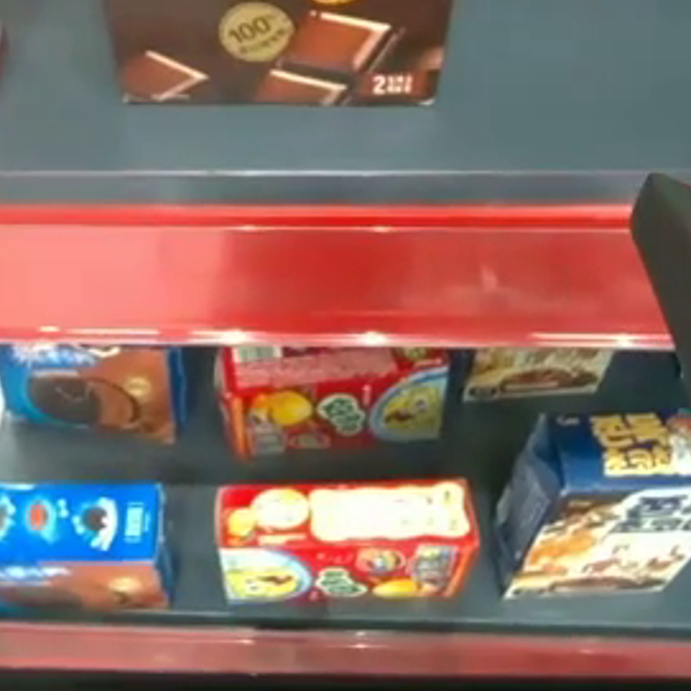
Q: If I'm looking through this camera, how far away is the wafer box near column 615, row 501?
A) 0.433m B) 0.833m
A: A
Q: Distance, the cookie box near column 322, row 541 to the wafer box near column 615, row 501?
A) 0.103m B) 0.160m
A: B
Q: What is the longest dimension of the cookie box near column 322, row 541?
A) 0.078m B) 0.147m
A: B
Q: So how far away from us is the cookie box near column 322, row 541 in this picture?
A) 0.478m B) 0.335m
A: A
